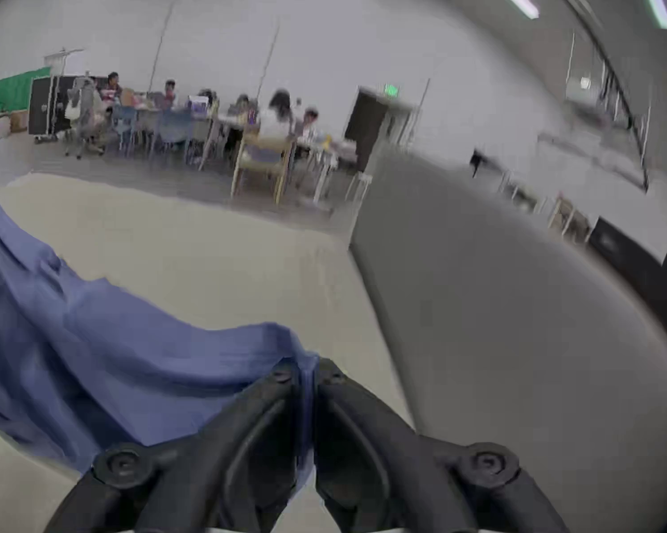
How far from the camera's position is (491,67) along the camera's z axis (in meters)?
4.643

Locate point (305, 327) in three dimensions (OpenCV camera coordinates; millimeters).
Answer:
(-76, 168, 680)

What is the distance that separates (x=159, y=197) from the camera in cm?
97.4

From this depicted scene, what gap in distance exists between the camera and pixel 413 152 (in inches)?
33.13

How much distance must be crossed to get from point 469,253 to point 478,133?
7428 millimetres

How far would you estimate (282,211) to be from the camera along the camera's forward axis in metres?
2.678

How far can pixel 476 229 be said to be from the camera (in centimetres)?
50.4

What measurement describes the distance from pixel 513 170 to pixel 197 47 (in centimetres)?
939.1

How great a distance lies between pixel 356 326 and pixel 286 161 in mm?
2276

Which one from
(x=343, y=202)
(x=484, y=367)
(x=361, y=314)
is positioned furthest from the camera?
(x=343, y=202)

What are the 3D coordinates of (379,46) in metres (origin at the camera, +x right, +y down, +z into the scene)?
(1.197, -4.866, 4.208)

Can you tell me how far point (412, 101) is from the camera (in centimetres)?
507.0

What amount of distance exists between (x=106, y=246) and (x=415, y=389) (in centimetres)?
99.7

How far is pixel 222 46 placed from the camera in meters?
3.582

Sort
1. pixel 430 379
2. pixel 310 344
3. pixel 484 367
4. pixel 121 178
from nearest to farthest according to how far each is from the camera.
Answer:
1. pixel 484 367
2. pixel 430 379
3. pixel 310 344
4. pixel 121 178

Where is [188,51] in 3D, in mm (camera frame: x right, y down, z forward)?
(-2912, -4572, 3425)

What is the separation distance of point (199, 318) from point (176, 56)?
6165 millimetres

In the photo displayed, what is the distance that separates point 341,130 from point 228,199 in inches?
152.49

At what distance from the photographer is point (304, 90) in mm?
4546

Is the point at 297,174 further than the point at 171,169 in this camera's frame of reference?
Yes

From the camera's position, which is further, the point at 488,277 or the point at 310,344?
the point at 310,344

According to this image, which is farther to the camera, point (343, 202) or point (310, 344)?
point (343, 202)

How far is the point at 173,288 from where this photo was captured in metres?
0.596
